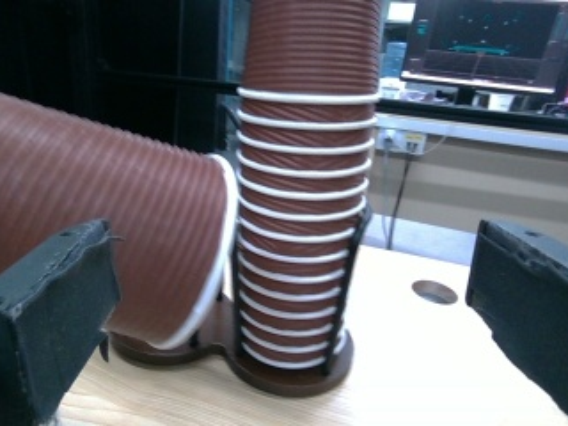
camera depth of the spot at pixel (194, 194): 13.6 centimeters
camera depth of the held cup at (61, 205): 11.3 centimeters
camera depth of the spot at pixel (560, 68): 159.0 centimeters
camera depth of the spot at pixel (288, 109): 21.1 centimeters
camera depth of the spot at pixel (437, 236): 176.3 centimeters
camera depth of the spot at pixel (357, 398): 28.0 centimeters
